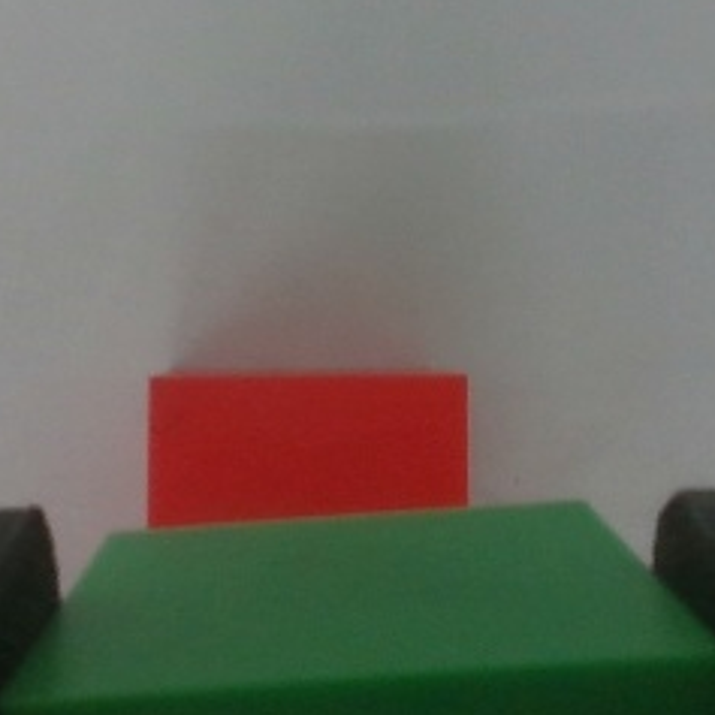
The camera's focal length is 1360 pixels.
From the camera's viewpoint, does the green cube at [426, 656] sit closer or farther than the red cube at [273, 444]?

closer

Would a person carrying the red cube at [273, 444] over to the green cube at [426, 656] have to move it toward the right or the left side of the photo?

right

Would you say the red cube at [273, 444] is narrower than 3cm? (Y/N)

Y

